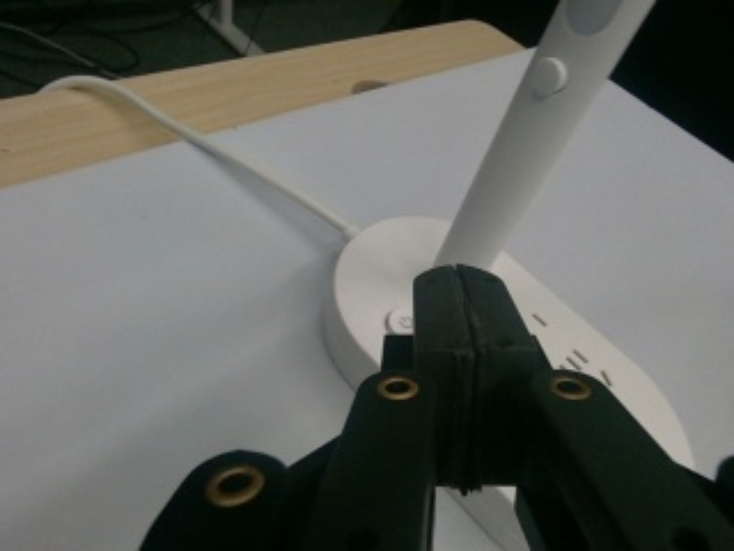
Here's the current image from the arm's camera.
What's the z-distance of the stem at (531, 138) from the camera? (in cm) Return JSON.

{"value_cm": 15}

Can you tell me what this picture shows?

A closed black gripper is in front of a white device with a round-ended base, an upright arm, socket slots and a cord, on a white-covered wooden table.

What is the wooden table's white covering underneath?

The white covering is under the base of a white lamp-like device.

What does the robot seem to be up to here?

It seems to be reaching toward the power button on a white lamp-like device.

